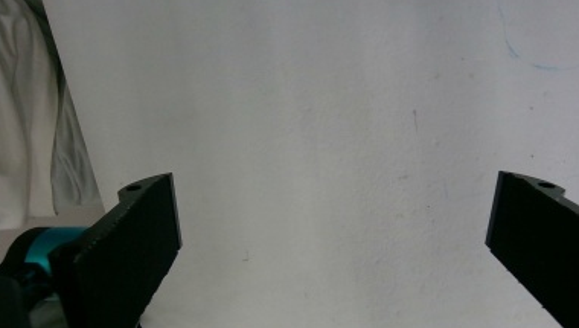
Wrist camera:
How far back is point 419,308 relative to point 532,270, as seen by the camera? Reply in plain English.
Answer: About 16.6 centimetres.
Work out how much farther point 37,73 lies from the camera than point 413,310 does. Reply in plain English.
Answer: Point 37,73 is farther by 11.0 centimetres.
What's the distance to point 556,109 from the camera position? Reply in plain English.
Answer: Close to 21.3 centimetres.
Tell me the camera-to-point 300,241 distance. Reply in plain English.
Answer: Roughly 24.6 centimetres.
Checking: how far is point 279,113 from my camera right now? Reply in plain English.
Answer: Around 23.3 centimetres.
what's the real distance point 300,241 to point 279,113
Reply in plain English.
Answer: The distance is about 9.5 centimetres.
